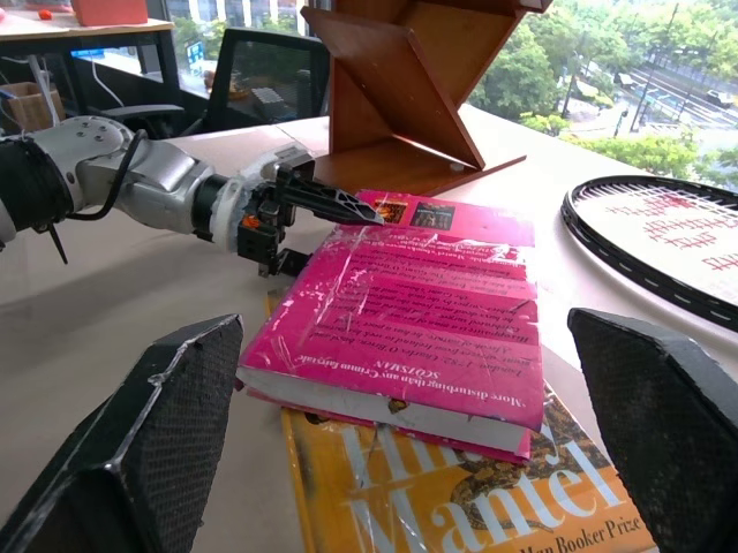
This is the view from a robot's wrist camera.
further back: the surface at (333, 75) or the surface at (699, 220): The surface at (333, 75).
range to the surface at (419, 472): 21.6 centimeters.
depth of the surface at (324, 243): 33.6 centimeters.
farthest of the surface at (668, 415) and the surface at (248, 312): The surface at (248, 312).
